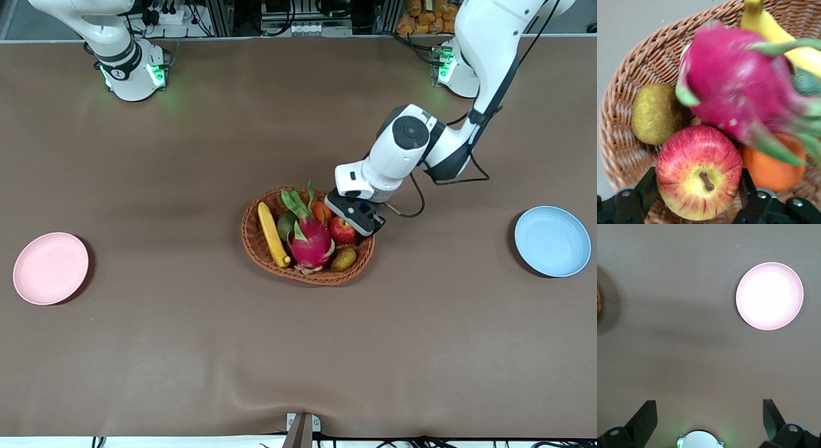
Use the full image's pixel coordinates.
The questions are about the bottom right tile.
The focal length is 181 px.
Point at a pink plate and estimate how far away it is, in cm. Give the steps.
Pixel: (769, 295)
Edge pixels: (735, 296), (803, 296)
Apparent span = 803 - 735 = 68 px
Actual span: about 20.1 cm
Depth = focal length * actual span / apparent span = 181 * 20.1 / 68 = 53.5 cm
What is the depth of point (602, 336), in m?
0.63
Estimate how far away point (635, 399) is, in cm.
69.5
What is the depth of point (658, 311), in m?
0.59
